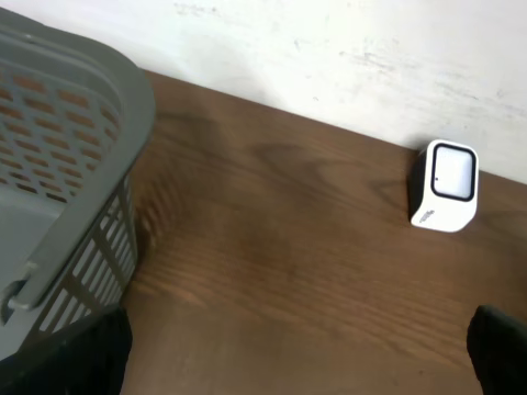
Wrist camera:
how far ahead of the gripper tips is the grey plastic basket located at (x=48, y=104) along its axis
Round it.
Answer:
25 cm
the move, not forward, that aims the claw at the grey plastic basket located at (x=48, y=104)? Round it.
Answer:
left 22 cm / up 1 cm
